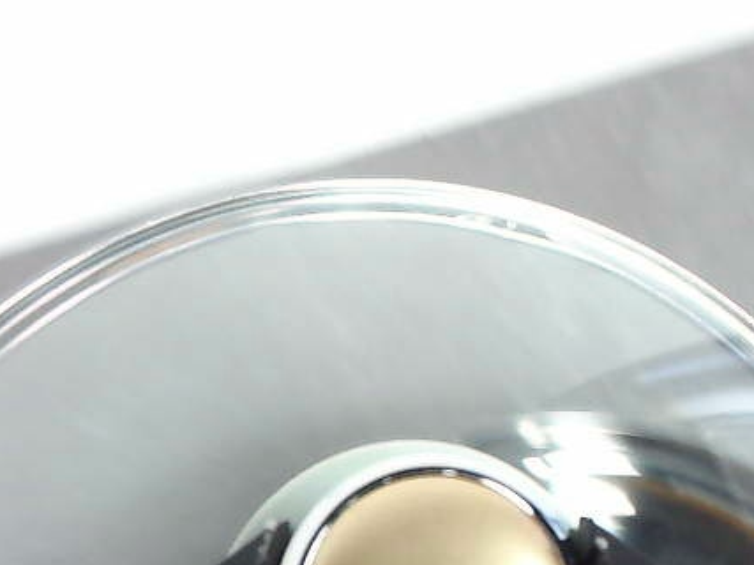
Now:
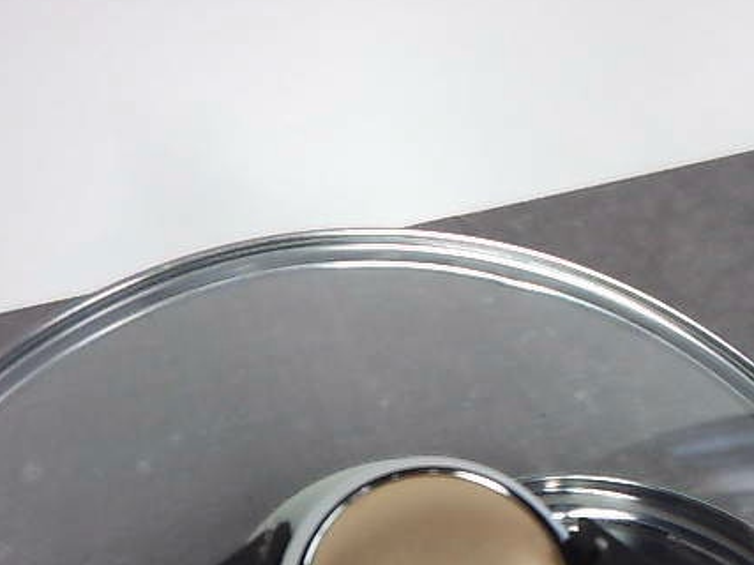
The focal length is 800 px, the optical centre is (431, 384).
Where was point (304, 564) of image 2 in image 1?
moved
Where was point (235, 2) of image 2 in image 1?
out of view
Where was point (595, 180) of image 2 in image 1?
[571, 84]
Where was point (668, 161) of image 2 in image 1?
[649, 58]
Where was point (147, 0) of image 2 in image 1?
out of view
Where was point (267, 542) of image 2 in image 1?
on the gripper
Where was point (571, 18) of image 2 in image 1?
out of view
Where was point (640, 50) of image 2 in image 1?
out of view
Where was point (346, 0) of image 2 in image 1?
out of view
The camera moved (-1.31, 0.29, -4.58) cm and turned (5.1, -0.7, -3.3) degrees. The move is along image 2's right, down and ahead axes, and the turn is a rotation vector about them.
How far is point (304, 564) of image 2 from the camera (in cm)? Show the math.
Same point in image 1: it moved, so can't triangulate
Depth ≈ 11.2 cm
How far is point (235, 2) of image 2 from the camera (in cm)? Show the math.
Same point in image 1: out of view, so can't triangulate
Depth ≈ 61.0 cm
